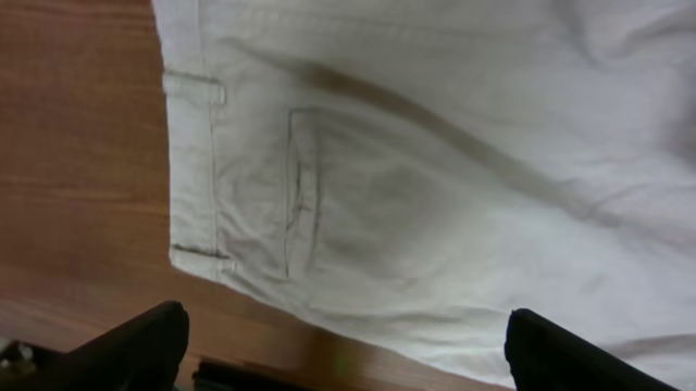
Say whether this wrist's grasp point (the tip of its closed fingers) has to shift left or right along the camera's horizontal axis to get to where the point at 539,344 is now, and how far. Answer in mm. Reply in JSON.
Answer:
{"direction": "right", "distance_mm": 45}

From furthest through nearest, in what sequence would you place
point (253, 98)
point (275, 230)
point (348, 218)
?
point (275, 230) > point (348, 218) > point (253, 98)

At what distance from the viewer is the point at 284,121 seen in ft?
0.774

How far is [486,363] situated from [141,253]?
1.051 feet

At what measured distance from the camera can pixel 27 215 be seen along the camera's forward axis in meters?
0.345

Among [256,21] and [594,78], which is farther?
[256,21]

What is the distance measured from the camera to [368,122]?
0.735 ft

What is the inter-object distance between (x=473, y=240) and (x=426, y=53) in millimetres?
127

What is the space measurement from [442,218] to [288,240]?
120 millimetres

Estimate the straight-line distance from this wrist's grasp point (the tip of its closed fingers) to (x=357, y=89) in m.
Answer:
0.157

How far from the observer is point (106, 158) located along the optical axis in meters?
0.287

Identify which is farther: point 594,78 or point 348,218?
point 348,218

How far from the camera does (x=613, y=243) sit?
0.223 metres

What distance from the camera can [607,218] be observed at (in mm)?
217

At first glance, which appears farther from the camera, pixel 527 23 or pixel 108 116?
pixel 108 116

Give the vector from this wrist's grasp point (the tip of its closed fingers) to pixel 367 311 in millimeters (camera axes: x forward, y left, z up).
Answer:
(197, -16, -61)

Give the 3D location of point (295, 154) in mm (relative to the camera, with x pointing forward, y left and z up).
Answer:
(245, 37, 29)

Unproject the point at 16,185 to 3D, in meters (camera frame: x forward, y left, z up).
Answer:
(0.328, 0.311, 0.011)

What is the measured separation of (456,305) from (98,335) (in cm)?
41.3

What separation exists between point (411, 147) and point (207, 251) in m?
0.201

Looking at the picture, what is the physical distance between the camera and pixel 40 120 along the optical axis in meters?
0.286

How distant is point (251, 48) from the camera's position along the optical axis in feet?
0.720

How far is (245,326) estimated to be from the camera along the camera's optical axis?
0.345 metres

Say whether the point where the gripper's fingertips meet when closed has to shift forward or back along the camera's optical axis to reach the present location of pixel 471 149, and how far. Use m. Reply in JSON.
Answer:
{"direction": "forward", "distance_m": 0.122}

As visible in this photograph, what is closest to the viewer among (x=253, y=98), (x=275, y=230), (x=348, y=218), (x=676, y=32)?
(x=676, y=32)

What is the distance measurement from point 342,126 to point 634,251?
0.665ft

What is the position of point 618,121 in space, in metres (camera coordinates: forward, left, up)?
(0.193, -0.148, 0.042)
